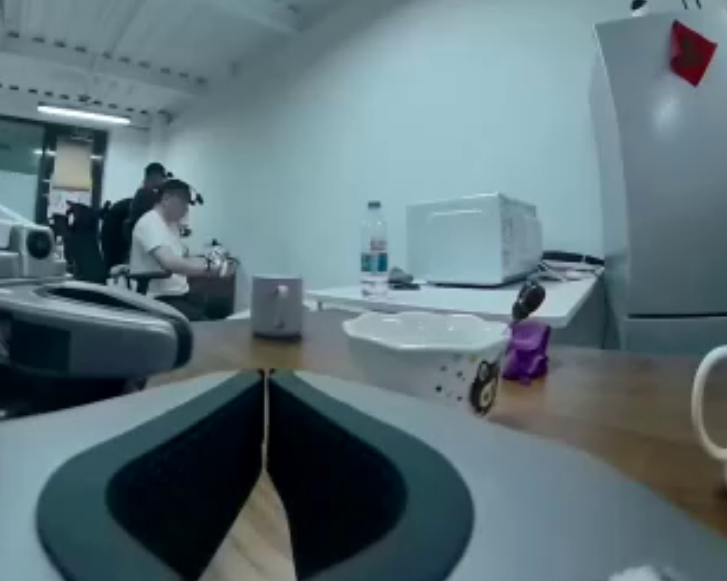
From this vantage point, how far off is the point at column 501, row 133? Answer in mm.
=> The camera is separated from the point at column 501, row 133 by 1587 millimetres.
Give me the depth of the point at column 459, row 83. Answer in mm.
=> The point at column 459, row 83 is at a depth of 1671 millimetres.
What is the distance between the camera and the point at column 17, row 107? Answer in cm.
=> The range from the camera to the point at column 17, row 107 is 260.6 centimetres.
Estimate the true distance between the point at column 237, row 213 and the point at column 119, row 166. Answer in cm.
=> The actual distance between the point at column 237, row 213 and the point at column 119, row 166 is close to 221.7 centimetres.
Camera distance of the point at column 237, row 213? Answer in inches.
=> Relative to the camera, the point at column 237, row 213 sits at a depth of 115.3 inches.
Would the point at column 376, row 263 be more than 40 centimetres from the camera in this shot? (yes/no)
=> yes
